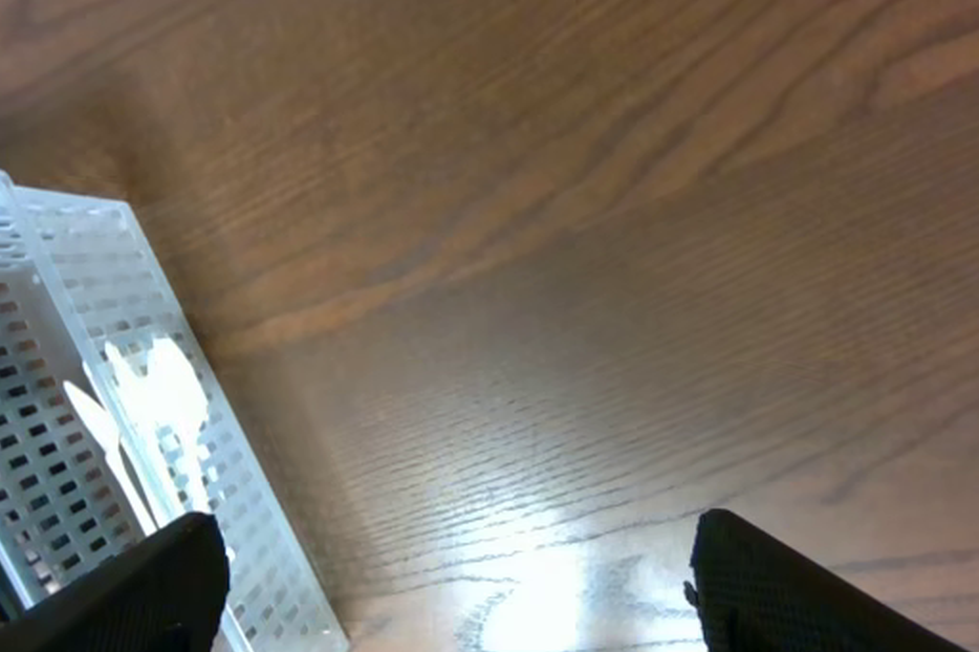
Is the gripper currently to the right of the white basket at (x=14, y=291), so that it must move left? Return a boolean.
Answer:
True
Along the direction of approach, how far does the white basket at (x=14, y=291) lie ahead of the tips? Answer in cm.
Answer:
30.1
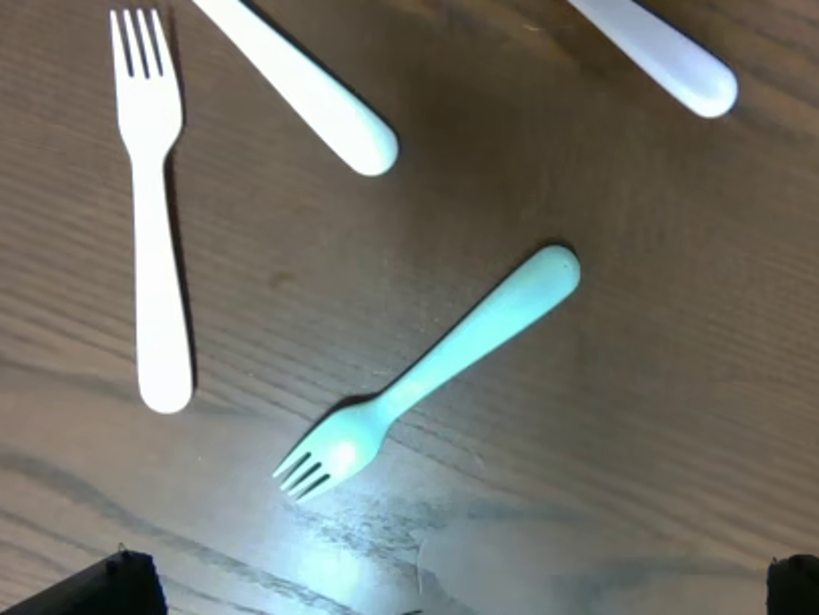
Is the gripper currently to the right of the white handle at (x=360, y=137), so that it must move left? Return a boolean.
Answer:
True
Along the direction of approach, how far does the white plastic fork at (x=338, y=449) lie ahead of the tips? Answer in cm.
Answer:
15.8
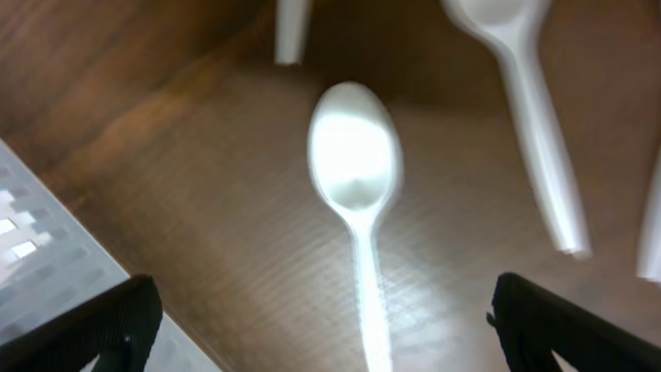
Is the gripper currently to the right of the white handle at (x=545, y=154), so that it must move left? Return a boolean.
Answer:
False
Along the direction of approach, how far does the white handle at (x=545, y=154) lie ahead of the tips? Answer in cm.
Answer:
7.7
